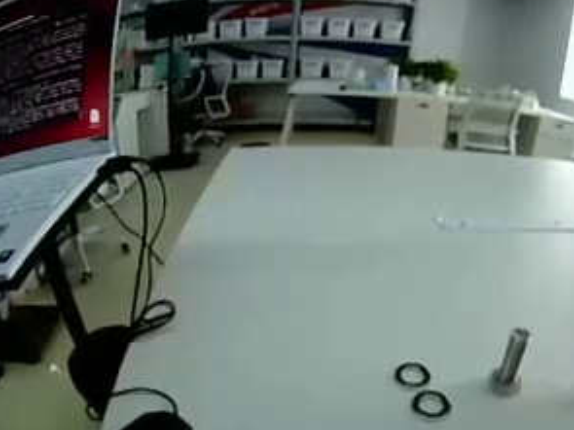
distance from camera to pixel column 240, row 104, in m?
5.15 meters
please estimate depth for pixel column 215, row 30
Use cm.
513 centimeters
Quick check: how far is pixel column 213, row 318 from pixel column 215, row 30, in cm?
542 centimeters
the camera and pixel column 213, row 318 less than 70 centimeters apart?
yes
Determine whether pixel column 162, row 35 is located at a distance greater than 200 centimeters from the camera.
yes
